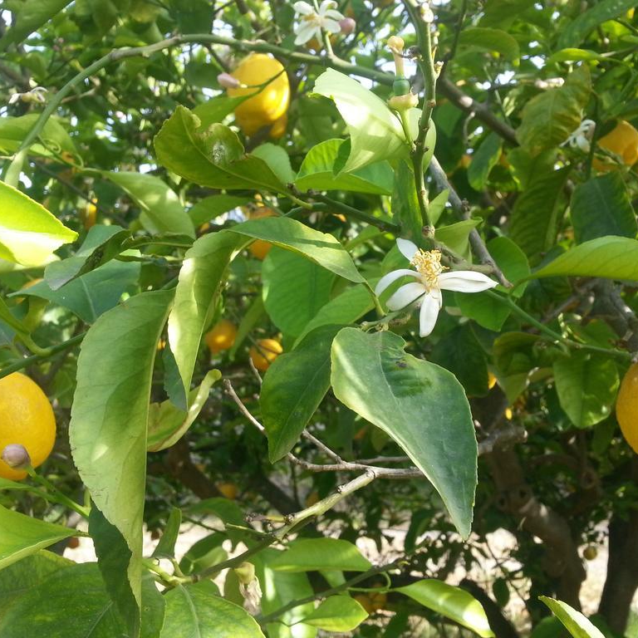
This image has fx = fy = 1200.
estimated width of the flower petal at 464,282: 0.008 meters
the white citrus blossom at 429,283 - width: 0.045 meters
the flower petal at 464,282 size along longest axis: 0.022 meters
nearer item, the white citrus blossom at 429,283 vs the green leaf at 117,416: The green leaf
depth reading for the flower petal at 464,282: 0.453 meters
